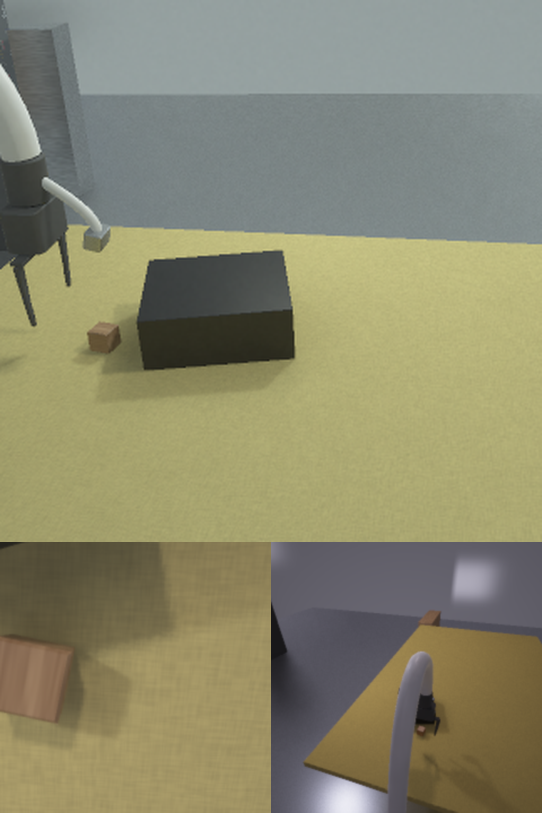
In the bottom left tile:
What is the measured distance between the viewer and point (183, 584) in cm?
16.5

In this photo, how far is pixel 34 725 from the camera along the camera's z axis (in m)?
0.165

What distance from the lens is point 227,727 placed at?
0.179 metres

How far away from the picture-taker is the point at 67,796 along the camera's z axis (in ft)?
0.571

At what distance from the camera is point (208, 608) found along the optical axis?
16.8 cm

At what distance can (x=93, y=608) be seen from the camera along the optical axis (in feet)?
0.527
